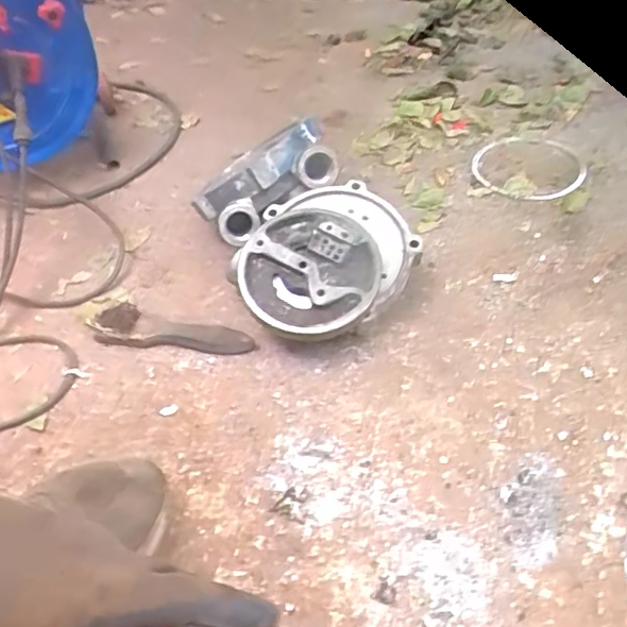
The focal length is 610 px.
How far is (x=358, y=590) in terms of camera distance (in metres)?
0.495

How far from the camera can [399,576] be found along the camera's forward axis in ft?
1.638

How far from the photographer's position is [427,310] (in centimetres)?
69.2

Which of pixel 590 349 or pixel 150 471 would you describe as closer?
pixel 150 471

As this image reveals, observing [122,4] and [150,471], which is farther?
[122,4]

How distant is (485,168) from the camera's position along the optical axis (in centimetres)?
84.0

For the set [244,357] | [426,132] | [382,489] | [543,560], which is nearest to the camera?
[543,560]

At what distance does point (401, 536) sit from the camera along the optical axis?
0.523 meters

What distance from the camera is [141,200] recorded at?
0.902 m

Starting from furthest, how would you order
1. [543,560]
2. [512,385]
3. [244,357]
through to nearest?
[244,357] → [512,385] → [543,560]

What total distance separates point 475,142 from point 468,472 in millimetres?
521

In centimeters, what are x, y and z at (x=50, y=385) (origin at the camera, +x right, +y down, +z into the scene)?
(-29.0, 7.9, 67.1)

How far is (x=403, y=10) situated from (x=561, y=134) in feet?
1.670

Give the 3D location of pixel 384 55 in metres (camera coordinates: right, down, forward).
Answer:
(0.124, -0.454, 1.073)

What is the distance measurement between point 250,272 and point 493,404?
286 millimetres

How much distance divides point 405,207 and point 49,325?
1.556 ft

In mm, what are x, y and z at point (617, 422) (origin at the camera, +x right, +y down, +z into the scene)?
(286, 102, 572)

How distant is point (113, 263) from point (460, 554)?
549 mm

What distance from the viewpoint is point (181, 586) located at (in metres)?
0.303

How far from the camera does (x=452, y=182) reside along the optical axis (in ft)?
2.739

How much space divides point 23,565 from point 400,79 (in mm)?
961

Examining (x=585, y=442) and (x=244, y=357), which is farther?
(x=244, y=357)

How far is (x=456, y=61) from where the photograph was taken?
1044 mm
